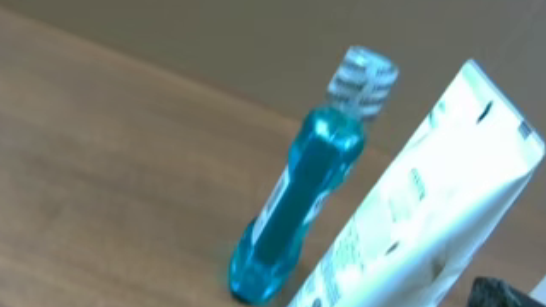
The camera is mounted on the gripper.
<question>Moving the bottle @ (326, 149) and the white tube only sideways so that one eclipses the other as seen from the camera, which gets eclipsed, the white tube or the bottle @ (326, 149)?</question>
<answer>the bottle</answer>
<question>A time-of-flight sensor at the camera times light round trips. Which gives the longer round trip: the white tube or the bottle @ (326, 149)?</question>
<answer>the bottle</answer>
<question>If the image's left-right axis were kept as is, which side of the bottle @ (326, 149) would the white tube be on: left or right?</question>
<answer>right</answer>
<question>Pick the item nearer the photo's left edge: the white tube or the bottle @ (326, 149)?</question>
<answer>the bottle</answer>
